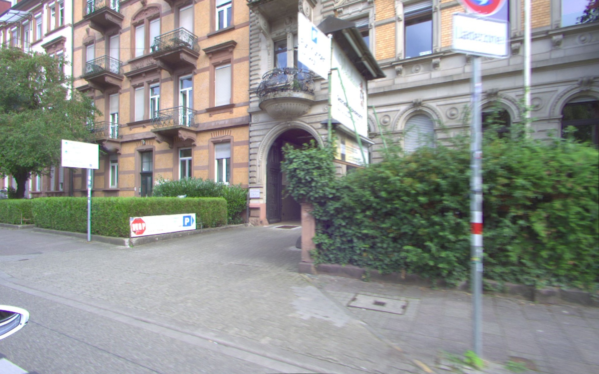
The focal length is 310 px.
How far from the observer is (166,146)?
54.4 feet

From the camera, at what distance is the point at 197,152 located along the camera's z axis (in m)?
15.5

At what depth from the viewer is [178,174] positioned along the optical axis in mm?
16300

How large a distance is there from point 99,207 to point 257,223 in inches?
232

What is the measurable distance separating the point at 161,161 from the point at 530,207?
16530 millimetres

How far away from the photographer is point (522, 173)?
13.6 ft

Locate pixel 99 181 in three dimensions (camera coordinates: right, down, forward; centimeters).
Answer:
(-1277, -67, 1952)

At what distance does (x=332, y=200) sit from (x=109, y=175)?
18548 millimetres

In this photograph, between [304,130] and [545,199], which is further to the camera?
[304,130]

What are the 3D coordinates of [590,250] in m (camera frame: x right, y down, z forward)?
(3.70, 0.71, 3.90)

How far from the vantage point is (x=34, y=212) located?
13.4 metres

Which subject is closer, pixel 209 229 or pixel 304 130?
pixel 209 229

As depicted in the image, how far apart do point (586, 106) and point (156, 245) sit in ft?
46.1

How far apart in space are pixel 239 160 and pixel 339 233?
9.74 metres

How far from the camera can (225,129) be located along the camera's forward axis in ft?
48.1

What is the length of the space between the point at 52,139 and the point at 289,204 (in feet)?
37.7

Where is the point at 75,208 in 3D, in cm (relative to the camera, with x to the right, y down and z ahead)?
(-752, 51, 1029)

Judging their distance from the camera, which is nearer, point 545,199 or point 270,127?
point 545,199

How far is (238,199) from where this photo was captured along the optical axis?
44.3 feet

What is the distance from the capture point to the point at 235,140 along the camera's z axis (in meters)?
14.4

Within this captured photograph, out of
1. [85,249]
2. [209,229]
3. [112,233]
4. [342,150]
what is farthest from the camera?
[209,229]

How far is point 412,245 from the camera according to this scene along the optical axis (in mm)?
4918

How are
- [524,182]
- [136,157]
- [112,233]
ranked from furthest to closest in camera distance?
[136,157]
[112,233]
[524,182]
